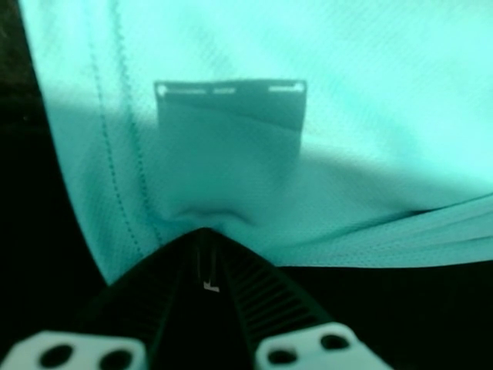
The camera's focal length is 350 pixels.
Operator: What's the grasp width for the rectangular label?
Robot: Roughly 4.8 cm
Operator: Need depth of the rectangular label from the camera.
Robot: Roughly 10.8 cm
